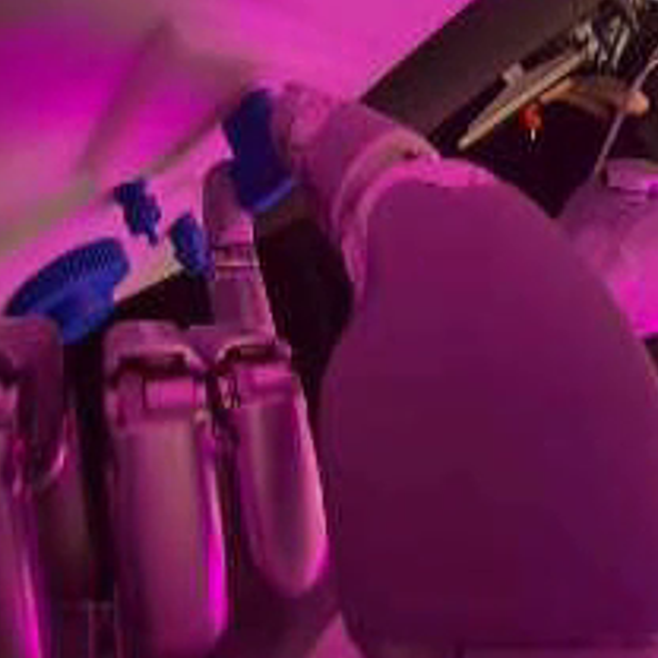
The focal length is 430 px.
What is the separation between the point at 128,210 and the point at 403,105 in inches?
9.77

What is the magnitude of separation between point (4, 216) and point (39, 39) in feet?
0.191

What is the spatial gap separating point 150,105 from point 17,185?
0.137 feet

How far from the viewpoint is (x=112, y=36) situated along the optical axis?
7.8cm

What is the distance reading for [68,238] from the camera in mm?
150

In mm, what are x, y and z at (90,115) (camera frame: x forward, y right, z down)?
(96, -63, -44)

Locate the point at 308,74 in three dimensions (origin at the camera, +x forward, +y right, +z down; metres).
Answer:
(0.152, -0.008, -0.078)

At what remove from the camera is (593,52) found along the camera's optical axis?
3.862ft

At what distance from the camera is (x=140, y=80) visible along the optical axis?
0.093 m

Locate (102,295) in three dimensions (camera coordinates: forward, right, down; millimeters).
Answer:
(181, -104, -11)

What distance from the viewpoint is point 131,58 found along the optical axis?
0.290 ft

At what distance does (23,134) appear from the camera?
0.082 meters

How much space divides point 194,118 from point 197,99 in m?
0.010

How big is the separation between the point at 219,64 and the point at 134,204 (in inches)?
2.44

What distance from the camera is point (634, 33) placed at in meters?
0.902

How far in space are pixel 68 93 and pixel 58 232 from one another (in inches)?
2.73

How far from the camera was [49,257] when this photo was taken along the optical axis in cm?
15.0

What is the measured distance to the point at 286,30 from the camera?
114 mm
